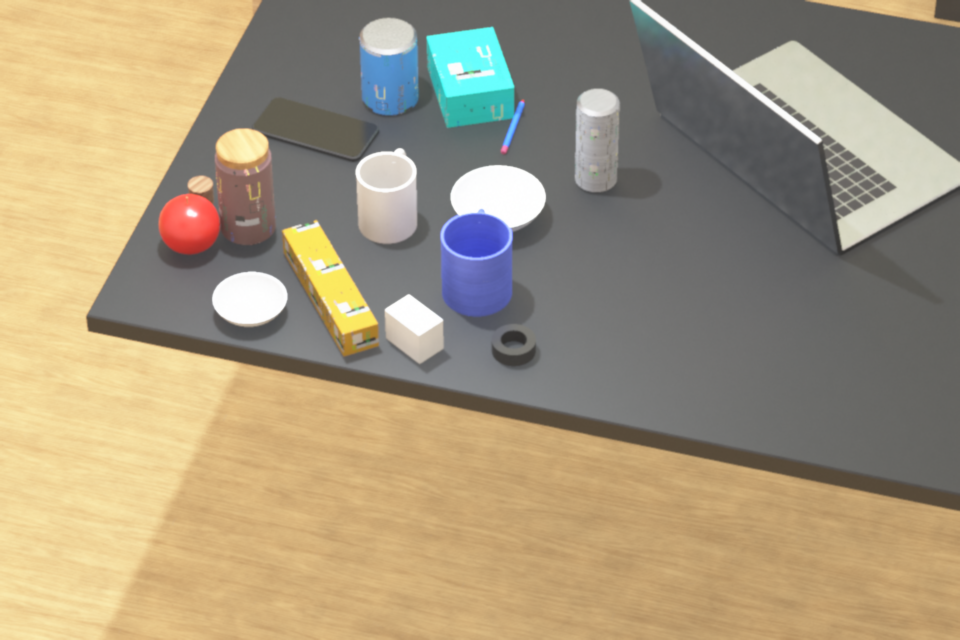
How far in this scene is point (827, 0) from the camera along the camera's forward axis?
210.74 inches

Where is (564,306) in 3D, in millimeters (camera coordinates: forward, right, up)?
(3745, 103, 17)

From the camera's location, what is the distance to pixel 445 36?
4042mm

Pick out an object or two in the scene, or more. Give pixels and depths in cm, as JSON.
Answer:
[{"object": "mug", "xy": [387, 197], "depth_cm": 377.6}]

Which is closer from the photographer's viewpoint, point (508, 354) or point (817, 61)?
point (508, 354)

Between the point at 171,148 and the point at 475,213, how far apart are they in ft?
4.74

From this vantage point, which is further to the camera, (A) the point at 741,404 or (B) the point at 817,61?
(B) the point at 817,61

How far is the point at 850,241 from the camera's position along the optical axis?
150.02 inches

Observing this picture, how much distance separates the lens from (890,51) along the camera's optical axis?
161.43 inches

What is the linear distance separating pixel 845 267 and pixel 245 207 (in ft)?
2.45

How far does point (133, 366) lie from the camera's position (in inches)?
185.16

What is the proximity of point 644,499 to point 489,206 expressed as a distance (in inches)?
30.74

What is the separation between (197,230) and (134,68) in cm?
150.9

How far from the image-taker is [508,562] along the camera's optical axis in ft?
14.47

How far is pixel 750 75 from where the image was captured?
404.6cm

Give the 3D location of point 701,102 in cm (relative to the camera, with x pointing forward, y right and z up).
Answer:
(385.3, 27.9, 27.4)

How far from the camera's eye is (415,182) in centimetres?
380.0

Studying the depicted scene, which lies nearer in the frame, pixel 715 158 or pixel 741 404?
pixel 741 404
